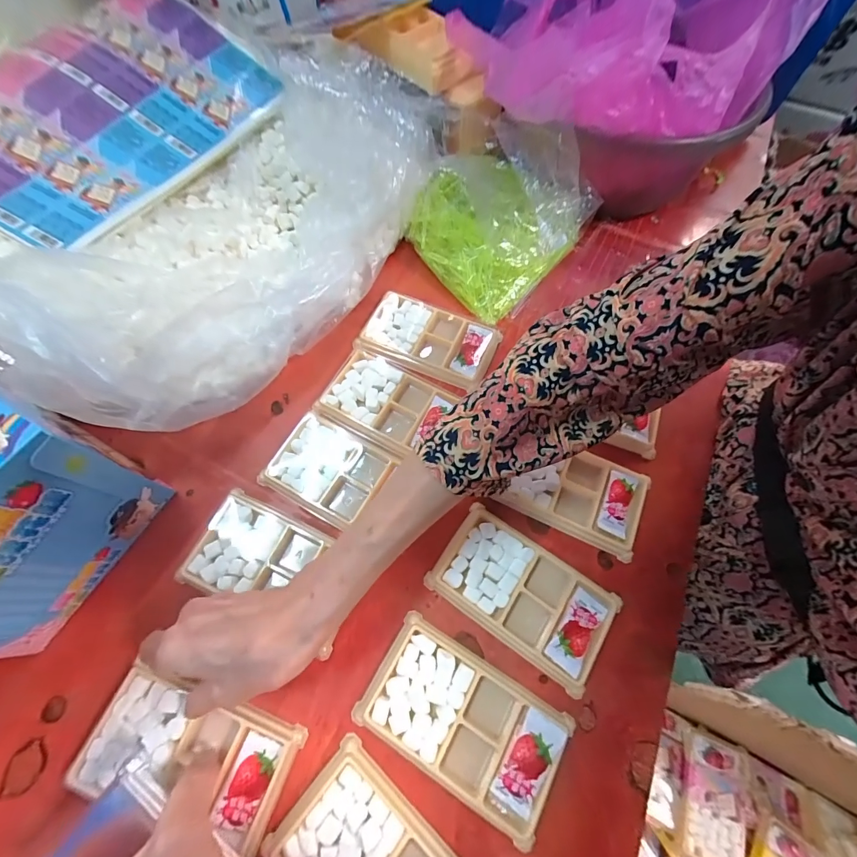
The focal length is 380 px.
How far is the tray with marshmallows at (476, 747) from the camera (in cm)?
26.9
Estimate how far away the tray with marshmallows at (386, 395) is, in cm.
37.3
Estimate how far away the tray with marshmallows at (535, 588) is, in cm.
30.5
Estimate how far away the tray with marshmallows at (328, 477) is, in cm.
34.7
